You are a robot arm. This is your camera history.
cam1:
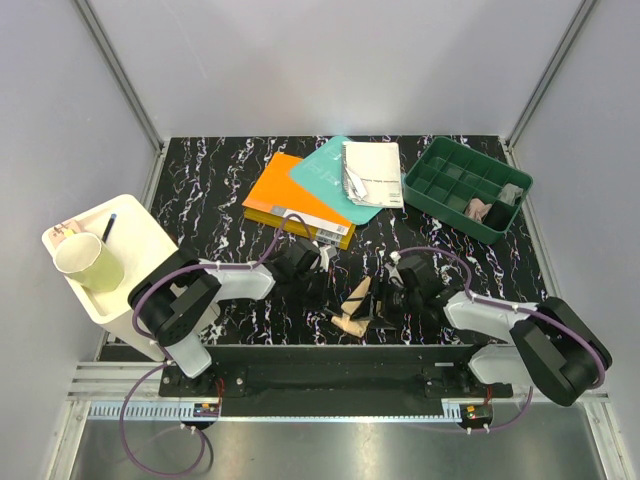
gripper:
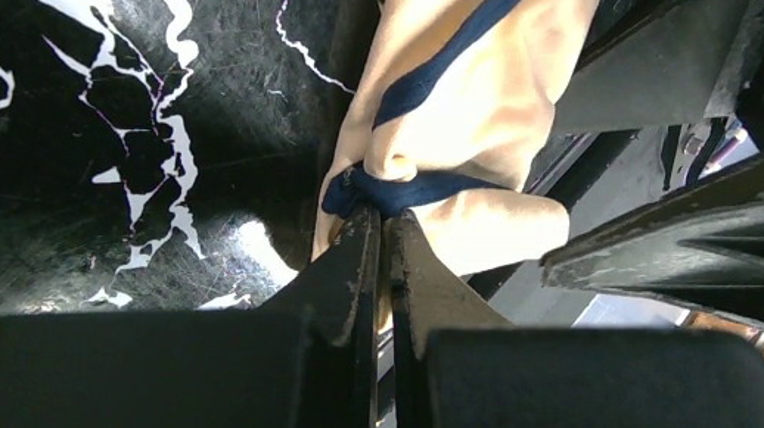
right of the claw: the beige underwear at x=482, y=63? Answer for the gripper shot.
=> yes
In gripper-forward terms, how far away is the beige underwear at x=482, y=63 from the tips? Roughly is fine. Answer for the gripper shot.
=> 1 inch
